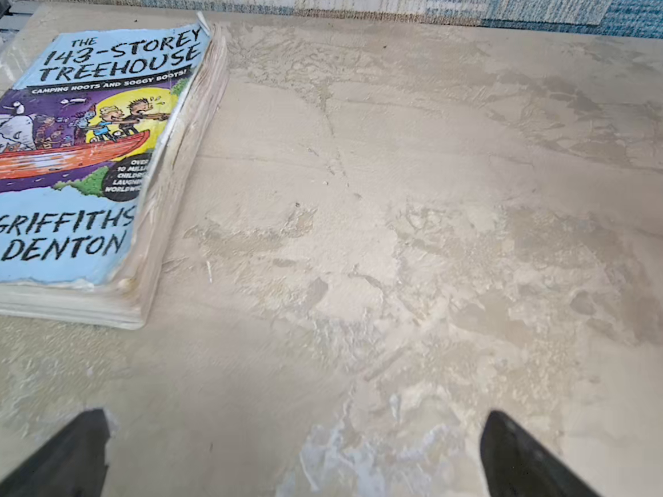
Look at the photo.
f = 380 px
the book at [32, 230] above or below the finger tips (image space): above
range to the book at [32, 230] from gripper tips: 14 centimetres
